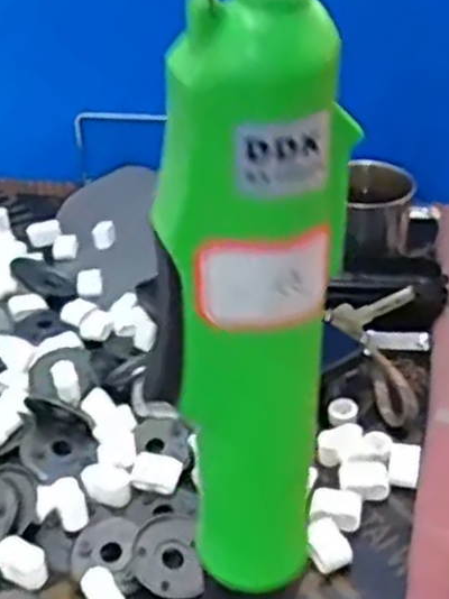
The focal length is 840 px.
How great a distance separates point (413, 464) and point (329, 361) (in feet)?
0.256

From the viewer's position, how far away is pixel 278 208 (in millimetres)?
180

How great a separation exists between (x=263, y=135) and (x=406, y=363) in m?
0.404

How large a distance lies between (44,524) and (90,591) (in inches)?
2.35

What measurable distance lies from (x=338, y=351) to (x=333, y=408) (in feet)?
0.111

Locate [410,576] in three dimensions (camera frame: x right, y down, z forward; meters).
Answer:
(0.091, 0.134, 0.420)

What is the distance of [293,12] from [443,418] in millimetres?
373

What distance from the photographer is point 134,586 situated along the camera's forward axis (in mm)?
415

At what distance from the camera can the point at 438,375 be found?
0.528 metres

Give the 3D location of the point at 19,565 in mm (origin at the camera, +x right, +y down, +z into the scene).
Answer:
(-99, 128, 425)

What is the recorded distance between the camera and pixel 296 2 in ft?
0.542

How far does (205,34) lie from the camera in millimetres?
165

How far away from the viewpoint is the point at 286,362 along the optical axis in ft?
0.701

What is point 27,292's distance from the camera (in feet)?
2.044

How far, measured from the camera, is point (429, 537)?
42.3 centimetres

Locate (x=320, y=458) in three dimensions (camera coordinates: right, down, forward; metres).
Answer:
(0.054, 0.088, 0.478)

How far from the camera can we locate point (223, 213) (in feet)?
0.591
